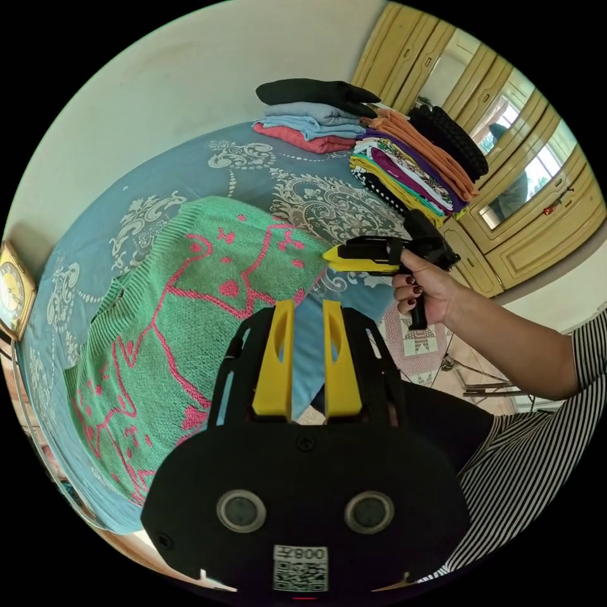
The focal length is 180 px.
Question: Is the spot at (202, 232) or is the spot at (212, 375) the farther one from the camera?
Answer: the spot at (202, 232)

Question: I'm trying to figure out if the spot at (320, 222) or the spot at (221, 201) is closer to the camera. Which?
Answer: the spot at (221, 201)

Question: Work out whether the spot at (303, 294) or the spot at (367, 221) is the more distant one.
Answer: the spot at (367, 221)

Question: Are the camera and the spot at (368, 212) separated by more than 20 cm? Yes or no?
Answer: yes

